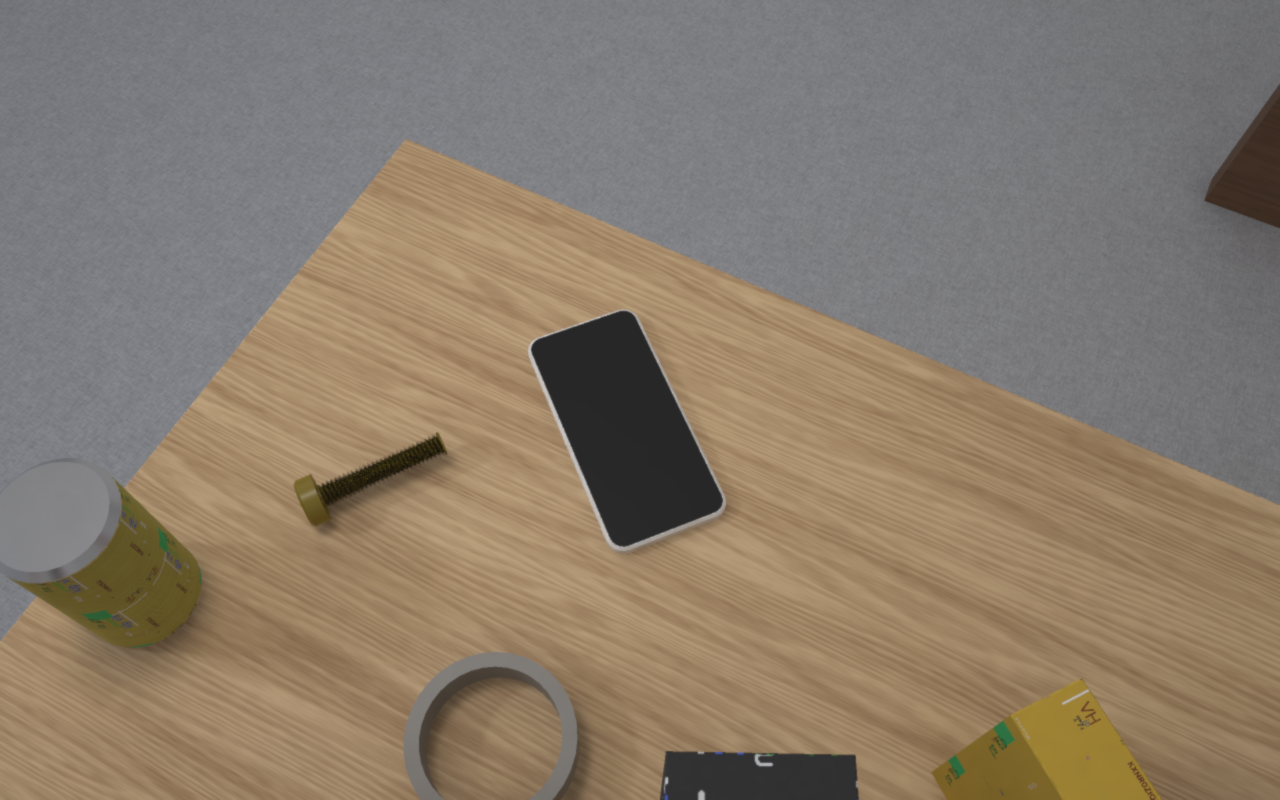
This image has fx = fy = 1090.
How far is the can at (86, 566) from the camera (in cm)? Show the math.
Actual size ≈ 6.7 cm
Endpoints: (59, 609), (132, 496)
Size in pixels = √((132 − 59)² + (609 − 496)²) = 135 px
Depth = focal length × actual size ÷ size in pixels = 1090 × 6.7 ÷ 135 = 54.1 cm
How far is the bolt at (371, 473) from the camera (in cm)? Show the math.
Actual size ≈ 9.0 cm
Endpoints: (301, 505), (442, 442)
Size in pixels = √((442 − 301)² + (505 − 442)²) = 154 px
Depth = focal length × actual size ÷ size in pixels = 1090 × 9.0 ÷ 154 = 63.7 cm
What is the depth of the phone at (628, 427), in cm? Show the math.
Actual size ≈ 7.6 cm
Endpoints: (569, 452), (680, 406)
Size in pixels = √((680 − 569)² + (452 − 406)²) = 120 px
Depth = focal length × actual size ÷ size in pixels = 1090 × 7.6 ÷ 120 = 69.0 cm
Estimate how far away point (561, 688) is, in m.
0.590
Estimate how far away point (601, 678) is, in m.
0.616
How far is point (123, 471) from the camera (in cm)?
169.4
